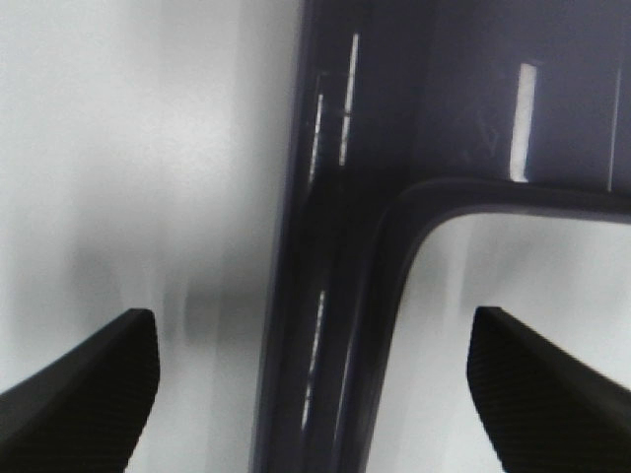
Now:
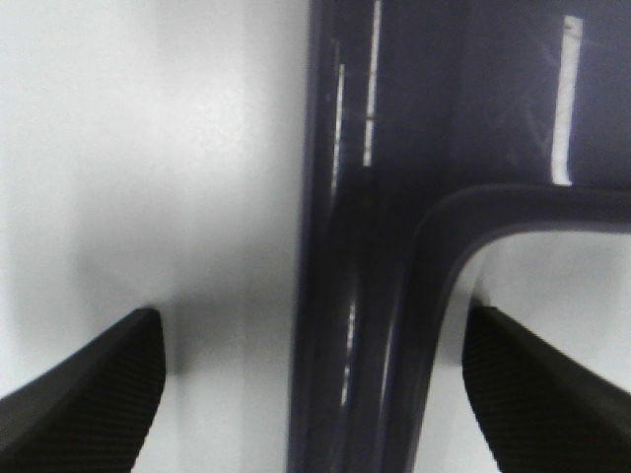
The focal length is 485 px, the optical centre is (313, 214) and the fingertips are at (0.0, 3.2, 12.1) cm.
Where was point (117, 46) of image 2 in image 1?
[115, 51]
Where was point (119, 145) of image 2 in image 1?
[113, 145]
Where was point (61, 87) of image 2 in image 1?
[60, 86]
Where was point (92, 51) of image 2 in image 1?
[91, 54]
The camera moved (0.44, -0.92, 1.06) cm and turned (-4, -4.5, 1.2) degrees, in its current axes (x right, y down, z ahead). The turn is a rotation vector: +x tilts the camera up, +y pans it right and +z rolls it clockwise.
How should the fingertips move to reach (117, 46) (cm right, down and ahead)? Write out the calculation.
Match in image 1: (115, 51)
Lens distortion: small
With the camera's turn undone = (115, 51) rotated by (4, 4.5, -1.2) degrees = (150, 22)
Disparity in x = 150 - 117 = 33 px
Pixels from centre = 150 - 313 = -163 px
Depth = (focal length * move right - pixels from centre * move ahead) / disparity = (485 * 0.44 - (-163) * 1.06) / 33 = (213.4 - (-172.78)) / 33 = 386.18 / 33 = 11.7 cm
Right of the camera = (x - centre x) * depth / focal length = (117 - 313) * 11.7 / 485 = -4.7 cm
Down from the camera = (y - centre y) * depth / focal length = (46 - 214) * 11.7 / 485 = -4.1 cm
From the fingertips = (right, down, depth) - fingertips = (-4.7, -4.1, 11.7) - (0.0, 3.2, 12.1) = (-4.7, -7.3, -0.4) cm
Between the fingers? no
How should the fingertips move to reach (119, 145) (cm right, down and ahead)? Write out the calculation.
Match in image 1: (113, 145)
Lens distortion: small
With the camera's turn undone = (113, 145) rotated by (4, 4.5, -1.2) degrees = (152, 116)
Disparity in x = 152 - 119 = 33 px
Pixels from centre = 152 - 313 = -161 px
Depth = (focal length * move right - pixels from centre * move ahead) / disparity = (485 * 0.44 - (-161) * 1.06) / 33 = (213.4 - (-170.66)) / 33 = 384.06 / 33 = 11.6 cm
Right of the camera = (x - centre x) * depth / focal length = (119 - 313) * 11.6 / 485 = -4.6 cm
Down from the camera = (y - centre y) * depth / focal length = (145 - 214) * 11.6 / 485 = -1.7 cm
From the fingertips = (right, down, depth) - fingertips = (-4.6, -1.7, 11.6) - (0.0, 3.2, 12.1) = (-4.6, -4.9, -0.5) cm
Between the fingers? no
